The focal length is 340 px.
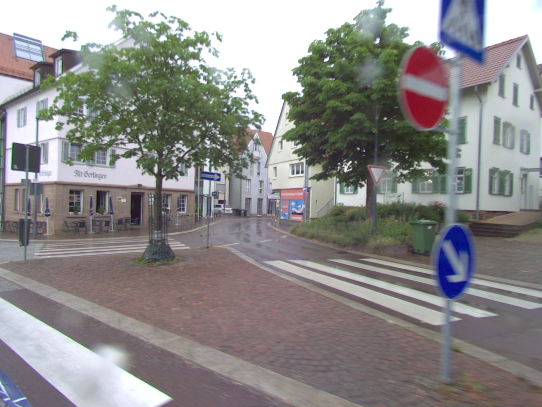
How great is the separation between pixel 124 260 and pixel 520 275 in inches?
397

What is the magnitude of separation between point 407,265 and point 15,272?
33.4 ft

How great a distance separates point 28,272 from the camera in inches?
326

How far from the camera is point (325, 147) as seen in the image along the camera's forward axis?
13.4m

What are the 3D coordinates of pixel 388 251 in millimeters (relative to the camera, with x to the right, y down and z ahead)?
(3873, 1547, 11280)

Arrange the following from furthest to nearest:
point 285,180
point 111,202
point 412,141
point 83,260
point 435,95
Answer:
point 285,180
point 111,202
point 412,141
point 83,260
point 435,95

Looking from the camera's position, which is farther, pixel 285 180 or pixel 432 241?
pixel 285 180

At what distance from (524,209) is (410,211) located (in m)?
8.67

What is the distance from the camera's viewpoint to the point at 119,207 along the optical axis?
21.7m

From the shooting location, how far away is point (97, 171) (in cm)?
2046

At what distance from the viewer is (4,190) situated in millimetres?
23557

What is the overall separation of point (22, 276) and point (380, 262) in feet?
32.8

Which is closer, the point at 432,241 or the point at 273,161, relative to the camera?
the point at 432,241

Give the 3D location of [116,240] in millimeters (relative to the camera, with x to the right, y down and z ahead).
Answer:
(-8167, 1882, 17569)

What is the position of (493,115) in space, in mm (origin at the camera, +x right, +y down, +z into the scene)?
(11845, -4540, 18445)

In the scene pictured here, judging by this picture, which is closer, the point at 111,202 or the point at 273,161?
the point at 111,202

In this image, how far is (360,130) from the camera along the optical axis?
1429 cm

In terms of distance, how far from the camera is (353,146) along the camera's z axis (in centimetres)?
1329

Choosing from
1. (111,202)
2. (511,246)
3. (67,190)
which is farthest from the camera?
(111,202)

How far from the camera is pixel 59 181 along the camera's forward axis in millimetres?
18712

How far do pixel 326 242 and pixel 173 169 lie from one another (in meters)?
8.72

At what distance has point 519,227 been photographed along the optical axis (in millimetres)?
15609

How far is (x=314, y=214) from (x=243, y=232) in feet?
81.4
